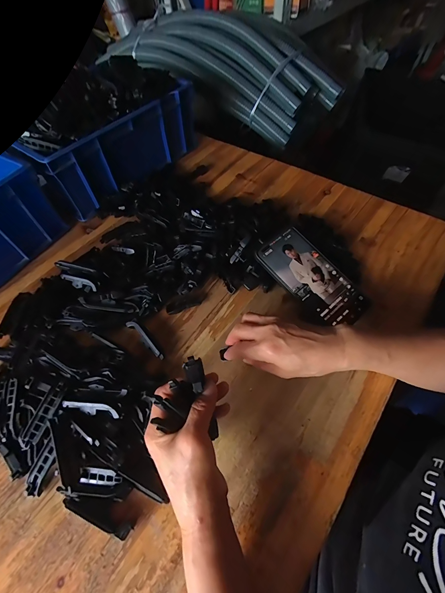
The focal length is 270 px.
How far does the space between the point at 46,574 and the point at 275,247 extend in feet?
1.423

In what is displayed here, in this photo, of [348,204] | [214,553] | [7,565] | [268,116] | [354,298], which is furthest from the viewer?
[268,116]

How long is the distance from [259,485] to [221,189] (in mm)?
491

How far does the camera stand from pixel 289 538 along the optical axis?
0.259 meters

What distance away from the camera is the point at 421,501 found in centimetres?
19.5

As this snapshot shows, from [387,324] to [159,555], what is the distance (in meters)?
0.362

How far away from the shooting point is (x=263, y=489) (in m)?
0.280

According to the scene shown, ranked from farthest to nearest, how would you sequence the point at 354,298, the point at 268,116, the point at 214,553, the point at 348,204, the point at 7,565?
the point at 268,116 → the point at 348,204 → the point at 354,298 → the point at 7,565 → the point at 214,553

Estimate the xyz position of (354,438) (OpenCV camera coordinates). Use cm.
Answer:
(14.5, 15.7, 30.1)

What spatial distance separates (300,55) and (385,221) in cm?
50.9

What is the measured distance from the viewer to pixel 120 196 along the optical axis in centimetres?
52.5

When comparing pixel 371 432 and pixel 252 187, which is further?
pixel 252 187

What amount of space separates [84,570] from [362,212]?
60.9 cm

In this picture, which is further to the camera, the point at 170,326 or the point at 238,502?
the point at 170,326

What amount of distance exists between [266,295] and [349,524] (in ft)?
0.971

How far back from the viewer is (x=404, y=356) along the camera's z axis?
28.6 centimetres

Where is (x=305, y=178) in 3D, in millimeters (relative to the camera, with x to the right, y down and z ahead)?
(164, -233, 544)

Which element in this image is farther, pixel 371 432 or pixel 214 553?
pixel 371 432

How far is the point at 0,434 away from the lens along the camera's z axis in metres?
0.306

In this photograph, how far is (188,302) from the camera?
396mm

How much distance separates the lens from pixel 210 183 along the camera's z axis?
0.559 meters

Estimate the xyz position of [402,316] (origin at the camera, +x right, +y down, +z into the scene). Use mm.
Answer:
(244, 27, 372)

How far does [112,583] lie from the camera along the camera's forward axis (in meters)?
0.248
